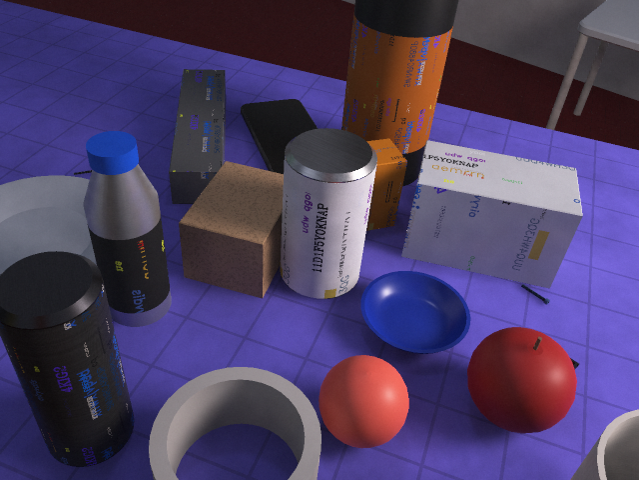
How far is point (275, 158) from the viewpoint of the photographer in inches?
24.39

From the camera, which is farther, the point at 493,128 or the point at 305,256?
the point at 493,128

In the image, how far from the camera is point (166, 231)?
536 millimetres

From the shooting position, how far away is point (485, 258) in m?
0.512

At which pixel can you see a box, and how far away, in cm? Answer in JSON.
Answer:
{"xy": [492, 214], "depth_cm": 48.2}

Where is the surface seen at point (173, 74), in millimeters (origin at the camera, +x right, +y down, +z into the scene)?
(-182, -205, 757)

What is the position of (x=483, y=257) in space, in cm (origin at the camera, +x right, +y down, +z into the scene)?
(13.8, 1.5, 51.2)

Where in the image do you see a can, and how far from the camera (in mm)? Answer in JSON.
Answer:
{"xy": [66, 355], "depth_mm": 301}

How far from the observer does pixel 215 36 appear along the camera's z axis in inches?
105.56

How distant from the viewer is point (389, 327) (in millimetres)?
466

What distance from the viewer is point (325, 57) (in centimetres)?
260.1

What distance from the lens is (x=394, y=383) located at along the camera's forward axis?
1.213 ft

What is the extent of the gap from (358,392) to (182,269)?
8.17 inches

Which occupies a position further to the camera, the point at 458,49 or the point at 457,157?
the point at 458,49

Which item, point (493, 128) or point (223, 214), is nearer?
point (223, 214)

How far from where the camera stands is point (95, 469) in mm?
369

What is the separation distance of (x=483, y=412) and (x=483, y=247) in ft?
0.509

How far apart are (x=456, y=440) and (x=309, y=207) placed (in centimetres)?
18.4

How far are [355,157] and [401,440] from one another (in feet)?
0.630
